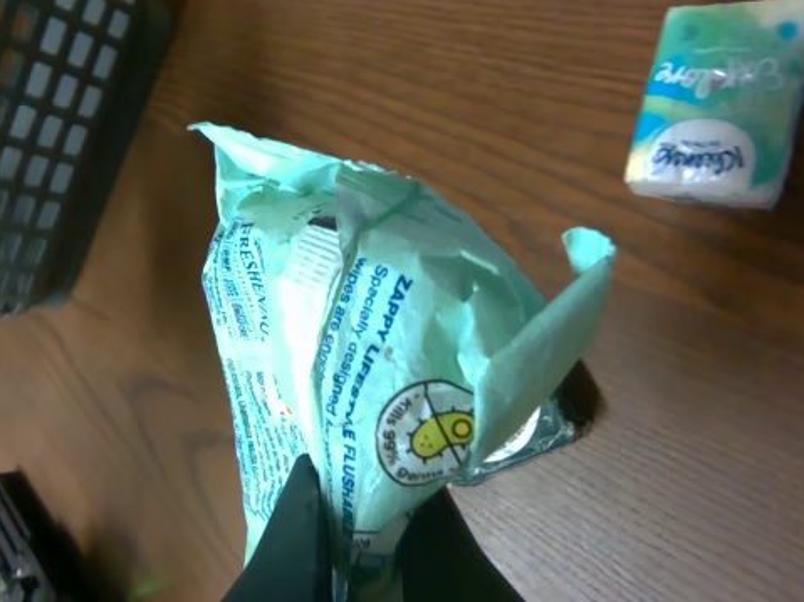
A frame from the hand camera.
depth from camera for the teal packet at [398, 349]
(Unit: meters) The teal packet at [398, 349] sits about 0.064 meters away.
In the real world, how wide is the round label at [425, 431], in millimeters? Maybe 11 millimeters.
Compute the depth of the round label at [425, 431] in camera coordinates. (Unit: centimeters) The round label at [425, 431] sits about 6.4 centimeters away.
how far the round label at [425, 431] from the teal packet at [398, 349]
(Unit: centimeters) My estimate is 1.0 centimeters.
